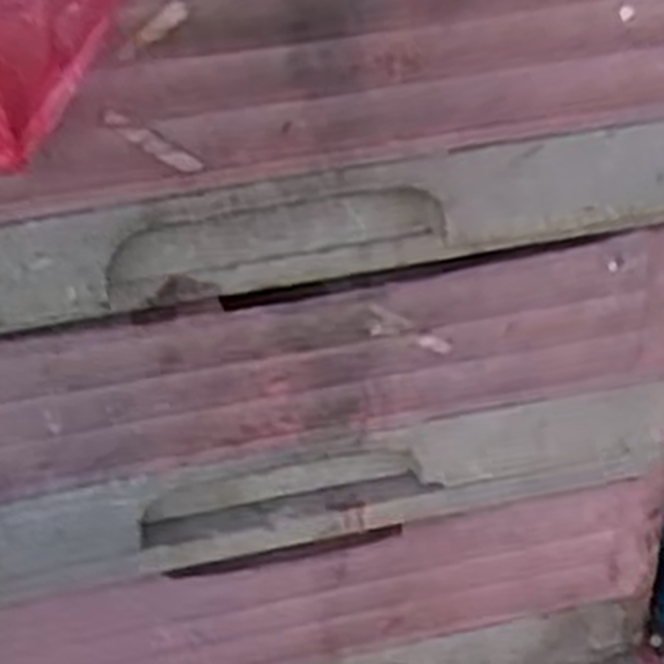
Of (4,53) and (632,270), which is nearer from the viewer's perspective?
(4,53)

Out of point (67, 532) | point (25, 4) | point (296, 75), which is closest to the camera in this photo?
point (25, 4)

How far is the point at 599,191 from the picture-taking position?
74.8 cm

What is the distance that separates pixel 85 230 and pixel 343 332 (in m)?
0.18

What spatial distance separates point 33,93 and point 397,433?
34.9 centimetres

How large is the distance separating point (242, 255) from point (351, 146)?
9.8cm

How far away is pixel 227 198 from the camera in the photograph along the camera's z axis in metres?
0.69

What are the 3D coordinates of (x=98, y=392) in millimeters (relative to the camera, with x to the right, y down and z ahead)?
(-140, 36, 760)

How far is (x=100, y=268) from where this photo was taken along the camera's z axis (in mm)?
691

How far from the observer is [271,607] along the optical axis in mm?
898

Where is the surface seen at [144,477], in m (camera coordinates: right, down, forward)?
(-0.120, 0.093, 0.807)

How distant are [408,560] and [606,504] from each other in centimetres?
15.6

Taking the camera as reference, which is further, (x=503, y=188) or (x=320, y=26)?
(x=503, y=188)

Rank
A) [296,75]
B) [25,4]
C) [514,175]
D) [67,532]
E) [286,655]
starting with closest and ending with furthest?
[25,4] → [296,75] → [514,175] → [67,532] → [286,655]

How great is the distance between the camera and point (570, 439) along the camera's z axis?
35.20 inches

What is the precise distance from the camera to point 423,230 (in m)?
0.77

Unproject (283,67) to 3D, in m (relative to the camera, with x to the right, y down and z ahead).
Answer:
(-0.025, -0.134, 0.650)

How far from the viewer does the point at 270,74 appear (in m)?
0.65

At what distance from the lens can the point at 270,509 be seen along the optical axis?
87.7cm

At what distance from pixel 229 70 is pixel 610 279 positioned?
309mm

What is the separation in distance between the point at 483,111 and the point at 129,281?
0.721 ft

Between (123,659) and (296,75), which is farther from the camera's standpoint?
(123,659)

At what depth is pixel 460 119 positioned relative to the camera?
0.70 metres
